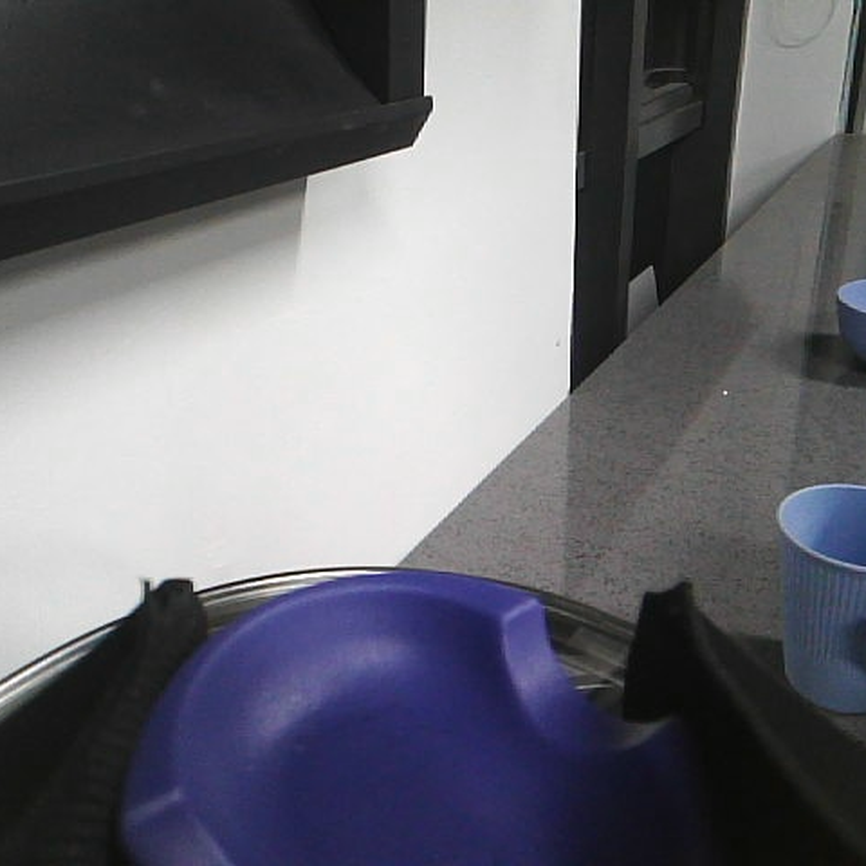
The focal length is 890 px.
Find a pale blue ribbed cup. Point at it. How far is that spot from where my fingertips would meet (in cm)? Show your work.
Where the fingertips would meet: pixel (422, 650), depth ≈ 11.6 cm
Pale blue ribbed cup: pixel (863, 549), depth ≈ 50.4 cm
Forward = object depth - fingertip depth = 50.4 - 11.6 = 38.8 cm
Right of the fingertips ≈ 24.6 cm
Down from the fingertips ≈ 5.2 cm
Straight-line distance = √(forward² + right² + down²) = √(38.8² + 24.6² + 5.2²) = 46.2 cm
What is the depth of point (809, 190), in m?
1.644
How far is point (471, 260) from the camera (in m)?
0.631
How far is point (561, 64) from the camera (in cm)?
70.0
